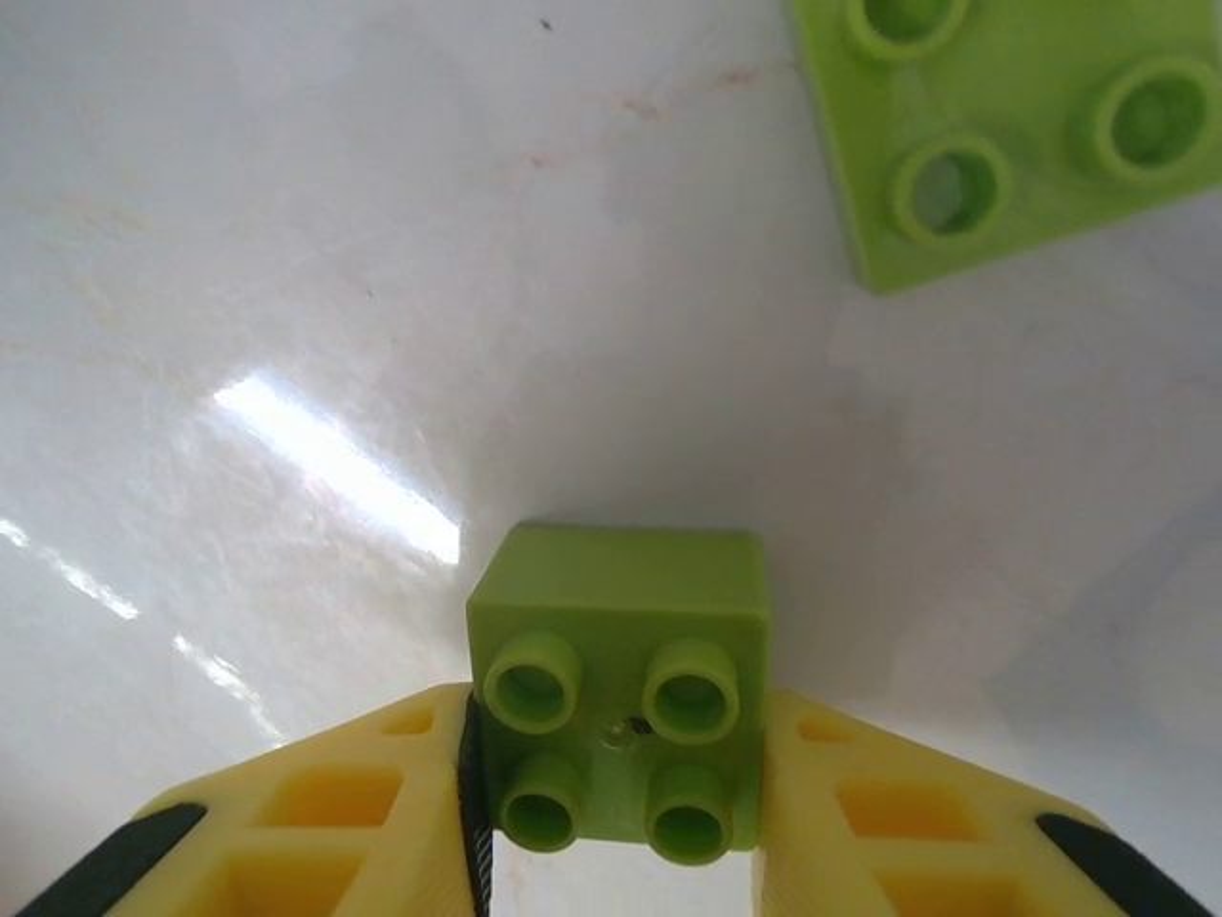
Measured across, the green brick at [617, 639] comes to 3 cm.
